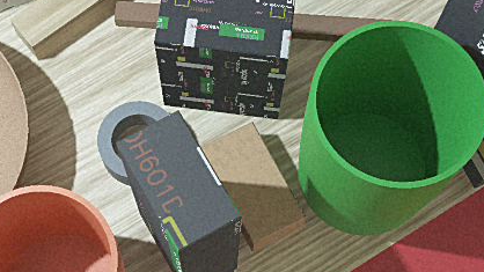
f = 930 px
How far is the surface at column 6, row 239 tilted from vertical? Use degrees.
Approximately 3°
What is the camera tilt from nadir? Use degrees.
Approximately 19°
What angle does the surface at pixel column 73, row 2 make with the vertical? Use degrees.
Approximately 90°
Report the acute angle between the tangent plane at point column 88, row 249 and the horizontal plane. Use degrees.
Approximately 0°
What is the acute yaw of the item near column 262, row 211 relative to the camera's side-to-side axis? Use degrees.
Approximately 62°
